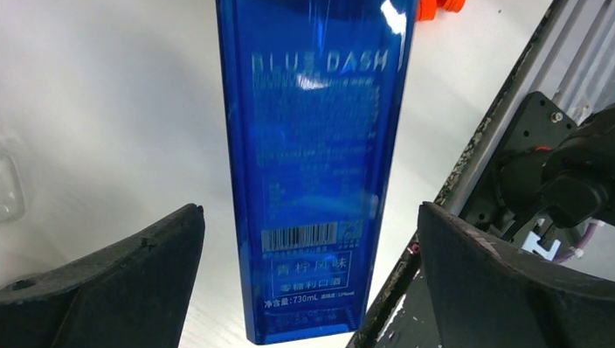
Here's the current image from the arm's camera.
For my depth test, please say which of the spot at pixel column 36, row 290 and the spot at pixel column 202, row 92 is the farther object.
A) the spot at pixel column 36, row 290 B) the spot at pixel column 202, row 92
B)
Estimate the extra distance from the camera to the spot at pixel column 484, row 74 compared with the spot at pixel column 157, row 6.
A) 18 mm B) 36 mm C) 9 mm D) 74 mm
D)
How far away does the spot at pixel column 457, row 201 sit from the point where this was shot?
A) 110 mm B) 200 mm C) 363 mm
C)
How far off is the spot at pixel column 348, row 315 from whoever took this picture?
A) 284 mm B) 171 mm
B)
